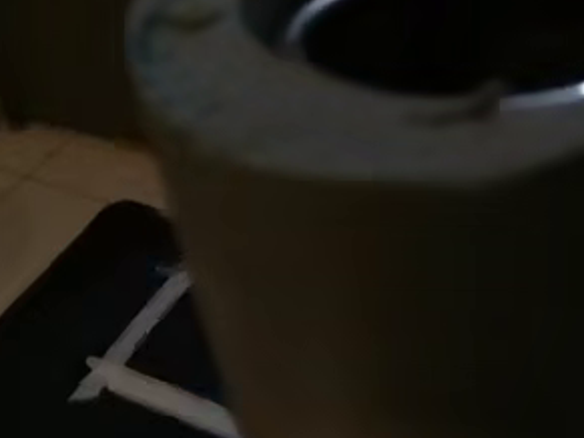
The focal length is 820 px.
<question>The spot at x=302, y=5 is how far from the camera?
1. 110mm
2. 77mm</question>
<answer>2</answer>
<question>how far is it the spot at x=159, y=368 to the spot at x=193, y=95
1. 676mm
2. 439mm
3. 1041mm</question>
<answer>3</answer>
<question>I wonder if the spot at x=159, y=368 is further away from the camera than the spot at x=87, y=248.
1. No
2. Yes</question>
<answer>1</answer>
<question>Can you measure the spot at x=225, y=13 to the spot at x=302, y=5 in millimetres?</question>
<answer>11mm</answer>
